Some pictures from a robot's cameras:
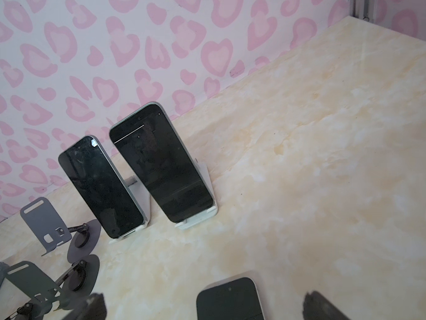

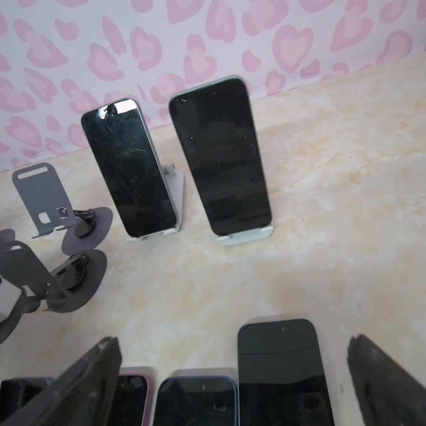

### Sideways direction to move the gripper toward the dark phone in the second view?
Right.

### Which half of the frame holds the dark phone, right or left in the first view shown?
Left.

